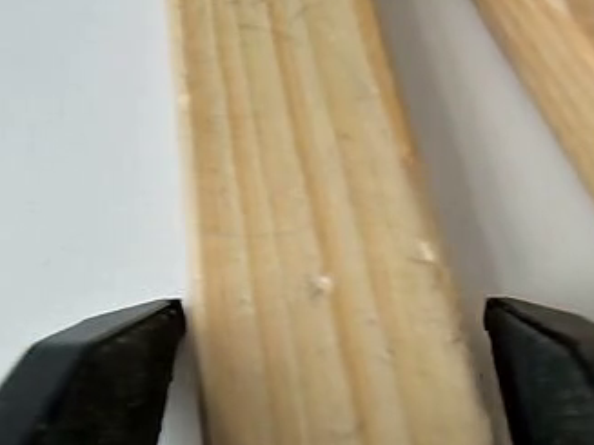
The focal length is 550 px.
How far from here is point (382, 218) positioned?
9.0 cm

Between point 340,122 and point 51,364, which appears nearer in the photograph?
point 51,364

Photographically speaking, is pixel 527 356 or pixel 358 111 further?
pixel 358 111

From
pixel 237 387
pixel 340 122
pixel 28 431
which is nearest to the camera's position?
pixel 28 431

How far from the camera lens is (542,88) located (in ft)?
0.399

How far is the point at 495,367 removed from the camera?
9.6 cm

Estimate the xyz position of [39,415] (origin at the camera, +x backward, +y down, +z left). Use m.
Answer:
(-0.060, 0.021, 0.028)

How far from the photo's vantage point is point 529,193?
11.8 centimetres

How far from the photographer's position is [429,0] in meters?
0.145

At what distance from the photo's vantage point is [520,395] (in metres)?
0.079

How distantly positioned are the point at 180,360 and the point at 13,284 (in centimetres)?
3.5

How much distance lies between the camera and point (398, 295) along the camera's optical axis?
83 millimetres

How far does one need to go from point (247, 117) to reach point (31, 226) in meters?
0.050

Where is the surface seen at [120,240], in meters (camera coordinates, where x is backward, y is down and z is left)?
(-0.114, 0.004, 0.036)

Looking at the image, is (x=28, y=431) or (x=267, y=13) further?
(x=267, y=13)

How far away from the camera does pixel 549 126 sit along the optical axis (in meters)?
0.123

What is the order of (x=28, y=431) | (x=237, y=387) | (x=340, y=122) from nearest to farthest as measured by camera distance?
(x=28, y=431) < (x=237, y=387) < (x=340, y=122)

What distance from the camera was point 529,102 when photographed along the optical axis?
129 millimetres

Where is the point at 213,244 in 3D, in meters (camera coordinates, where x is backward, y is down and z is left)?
(-0.093, 0.004, 0.014)

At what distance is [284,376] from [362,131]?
0.048 m

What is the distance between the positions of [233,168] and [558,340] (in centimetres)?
5.9

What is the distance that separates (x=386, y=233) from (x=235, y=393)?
34 mm
